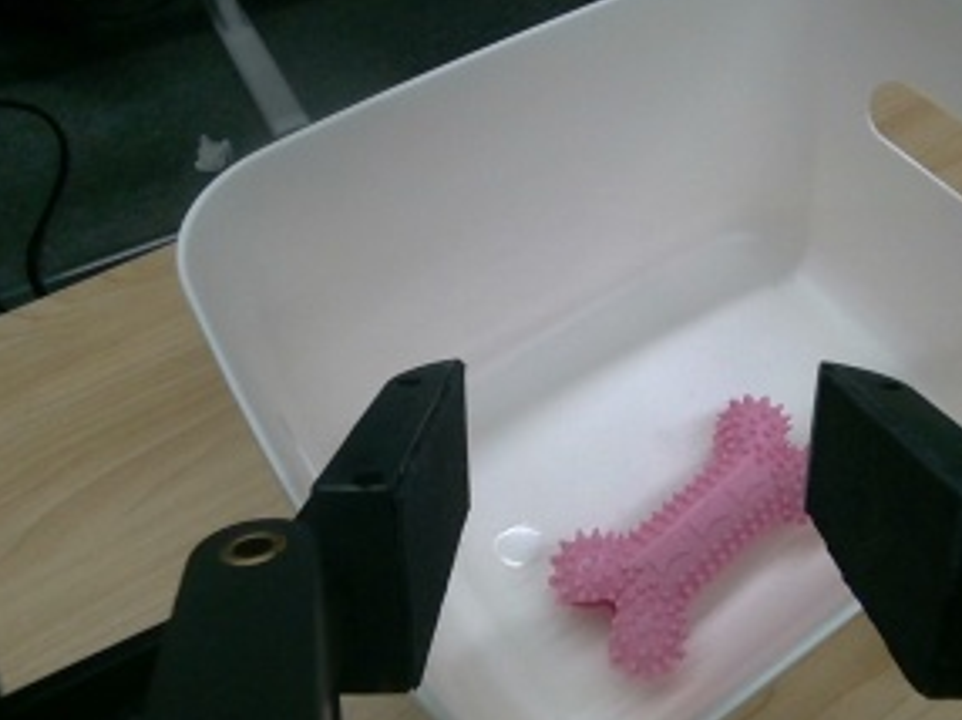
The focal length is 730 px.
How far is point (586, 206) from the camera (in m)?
0.300
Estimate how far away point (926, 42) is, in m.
0.257
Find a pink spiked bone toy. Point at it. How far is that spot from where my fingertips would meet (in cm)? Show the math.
Where the fingertips would meet: at (631, 425), depth ≈ 11.4 cm
Pink spiked bone toy: at (640, 570), depth ≈ 25.6 cm
Forward = object depth − fingertip depth = 25.6 − 11.4 = 14.2 cm
Right of the fingertips ≈ 1.6 cm
Down from the fingertips ≈ 6.0 cm
Distance = √(forward² + right² + down²) = √(14.2² + 1.6² + 6.0²) = 15.5 cm
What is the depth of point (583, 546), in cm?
26.4
